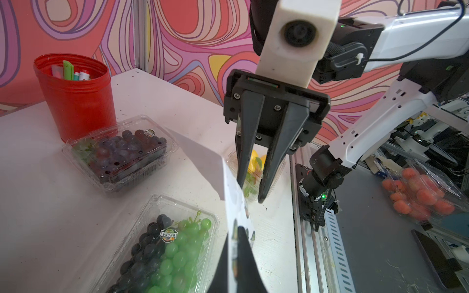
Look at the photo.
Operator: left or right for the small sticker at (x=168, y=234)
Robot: left
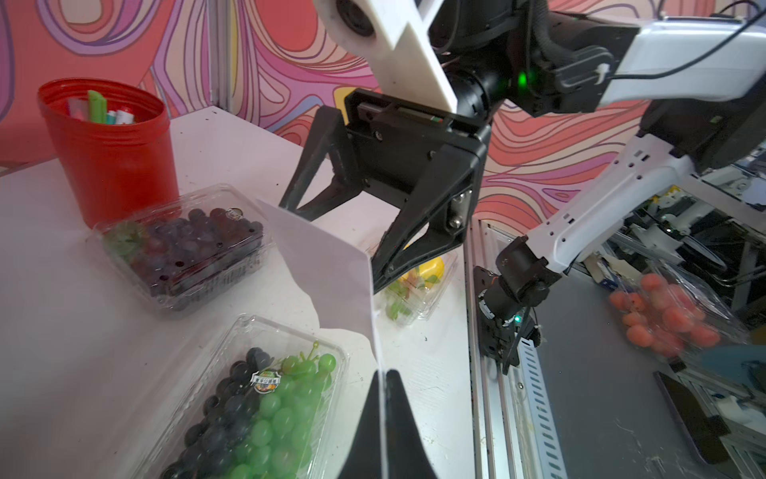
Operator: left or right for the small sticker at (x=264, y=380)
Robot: left
